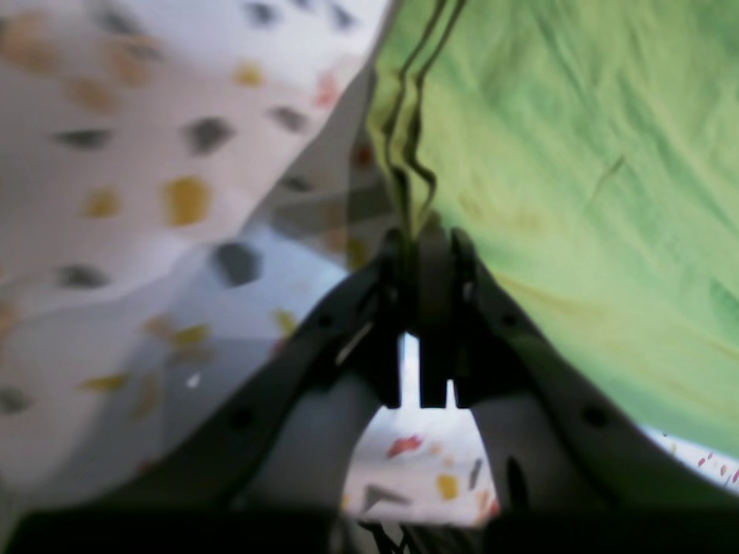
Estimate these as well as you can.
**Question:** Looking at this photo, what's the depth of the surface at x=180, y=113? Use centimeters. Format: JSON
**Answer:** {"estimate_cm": 12.7}

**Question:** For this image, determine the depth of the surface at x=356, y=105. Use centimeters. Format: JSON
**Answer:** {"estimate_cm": 14.4}

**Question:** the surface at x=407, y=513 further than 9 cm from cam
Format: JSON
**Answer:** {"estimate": true}

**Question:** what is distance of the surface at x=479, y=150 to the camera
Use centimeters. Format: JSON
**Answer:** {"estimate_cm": 15.1}

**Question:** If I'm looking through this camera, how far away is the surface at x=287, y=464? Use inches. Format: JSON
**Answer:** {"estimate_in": 2.6}

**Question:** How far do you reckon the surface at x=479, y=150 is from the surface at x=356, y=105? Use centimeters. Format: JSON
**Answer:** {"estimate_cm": 4.7}

